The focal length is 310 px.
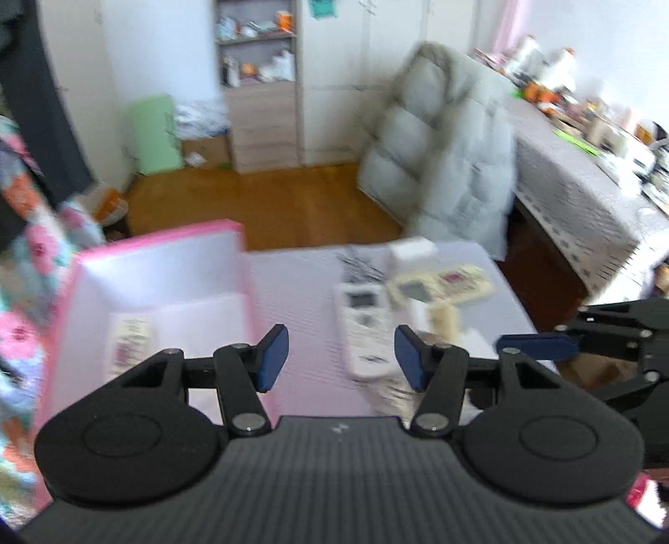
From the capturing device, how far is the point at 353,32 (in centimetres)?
150.4

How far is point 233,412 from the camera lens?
6.1 centimetres

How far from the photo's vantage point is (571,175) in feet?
1.98

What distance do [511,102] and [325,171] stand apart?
4.298ft

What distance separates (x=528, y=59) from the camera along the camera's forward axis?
1198 millimetres

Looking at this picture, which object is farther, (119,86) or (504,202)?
(119,86)

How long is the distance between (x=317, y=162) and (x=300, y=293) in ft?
6.17

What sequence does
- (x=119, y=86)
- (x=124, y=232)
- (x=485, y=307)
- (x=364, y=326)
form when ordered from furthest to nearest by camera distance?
(x=119, y=86), (x=124, y=232), (x=485, y=307), (x=364, y=326)

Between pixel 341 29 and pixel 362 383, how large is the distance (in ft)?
6.21

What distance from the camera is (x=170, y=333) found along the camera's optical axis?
13.28 inches

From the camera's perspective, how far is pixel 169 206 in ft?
5.83

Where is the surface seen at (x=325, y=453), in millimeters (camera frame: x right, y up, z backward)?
(-2, -37, -51)

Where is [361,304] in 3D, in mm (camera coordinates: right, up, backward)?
(27, -54, -368)

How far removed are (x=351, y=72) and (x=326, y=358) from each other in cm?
186.7

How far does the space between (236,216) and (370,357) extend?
1.56 meters

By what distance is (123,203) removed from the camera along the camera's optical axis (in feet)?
4.41

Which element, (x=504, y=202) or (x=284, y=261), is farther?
(x=504, y=202)

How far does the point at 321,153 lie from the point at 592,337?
2.10 m

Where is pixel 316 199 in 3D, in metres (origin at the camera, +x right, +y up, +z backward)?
(-0.132, 0.354, -1.842)

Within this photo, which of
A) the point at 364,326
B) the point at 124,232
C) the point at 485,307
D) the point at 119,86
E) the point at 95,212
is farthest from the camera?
the point at 119,86

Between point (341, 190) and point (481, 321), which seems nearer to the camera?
point (481, 321)

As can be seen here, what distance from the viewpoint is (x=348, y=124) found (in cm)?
195.4

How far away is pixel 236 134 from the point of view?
1.85 meters
